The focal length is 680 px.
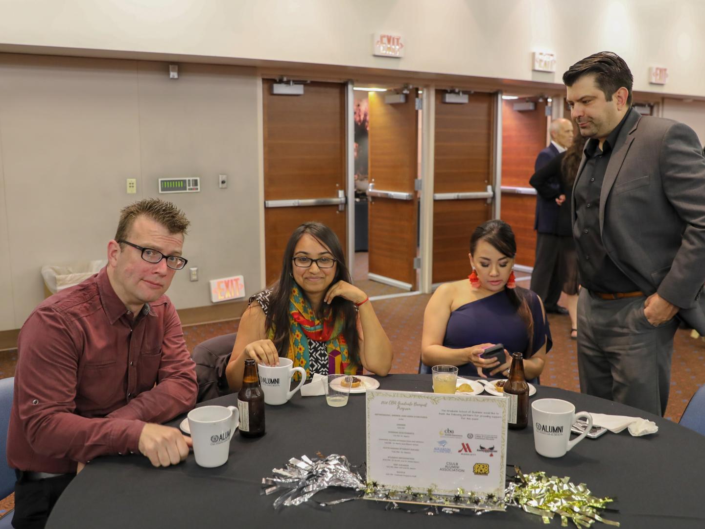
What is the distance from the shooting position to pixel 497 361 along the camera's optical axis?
226 cm

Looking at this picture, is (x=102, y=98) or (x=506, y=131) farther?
(x=506, y=131)

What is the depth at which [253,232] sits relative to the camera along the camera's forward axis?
6.17 meters

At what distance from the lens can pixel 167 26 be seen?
505 cm

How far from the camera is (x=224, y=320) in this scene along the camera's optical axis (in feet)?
20.1

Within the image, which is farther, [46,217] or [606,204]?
[46,217]

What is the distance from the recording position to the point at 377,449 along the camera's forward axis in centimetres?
144

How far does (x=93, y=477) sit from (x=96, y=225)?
4.29 m

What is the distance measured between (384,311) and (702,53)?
5329 millimetres

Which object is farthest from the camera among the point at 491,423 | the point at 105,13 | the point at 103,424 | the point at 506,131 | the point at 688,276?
the point at 506,131

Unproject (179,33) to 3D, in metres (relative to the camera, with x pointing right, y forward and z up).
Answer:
(-1.27, 5.10, 1.71)

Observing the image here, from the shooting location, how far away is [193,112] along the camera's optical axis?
18.8ft

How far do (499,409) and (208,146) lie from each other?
489 cm

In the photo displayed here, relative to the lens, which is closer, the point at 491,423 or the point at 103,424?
the point at 491,423

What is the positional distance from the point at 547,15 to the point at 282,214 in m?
3.35

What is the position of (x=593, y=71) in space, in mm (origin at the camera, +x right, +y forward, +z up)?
(806, 2241, 647)

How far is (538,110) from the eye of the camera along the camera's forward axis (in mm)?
7865

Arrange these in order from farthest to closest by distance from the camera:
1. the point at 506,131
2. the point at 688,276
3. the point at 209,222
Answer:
the point at 506,131, the point at 209,222, the point at 688,276

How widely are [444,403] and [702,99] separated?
29.8 ft

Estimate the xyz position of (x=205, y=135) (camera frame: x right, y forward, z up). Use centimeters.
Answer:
(-123, 580, 108)

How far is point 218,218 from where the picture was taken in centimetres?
595

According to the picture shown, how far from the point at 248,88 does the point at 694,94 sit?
5.68m

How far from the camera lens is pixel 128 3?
4.91 metres
